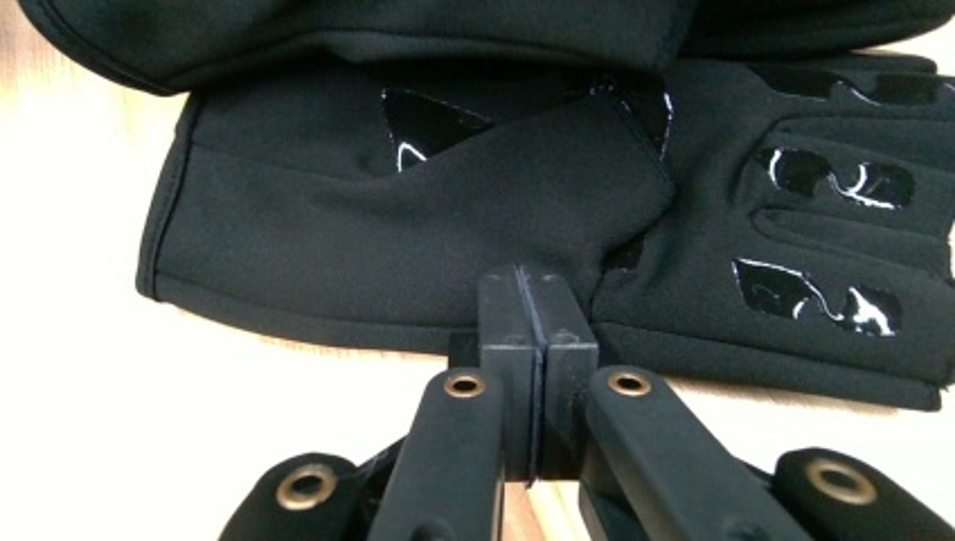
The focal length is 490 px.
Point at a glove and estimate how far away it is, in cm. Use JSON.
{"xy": [370, 183], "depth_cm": 12.6}
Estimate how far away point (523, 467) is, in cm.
7.6
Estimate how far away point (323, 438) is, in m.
0.12
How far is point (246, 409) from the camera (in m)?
0.12
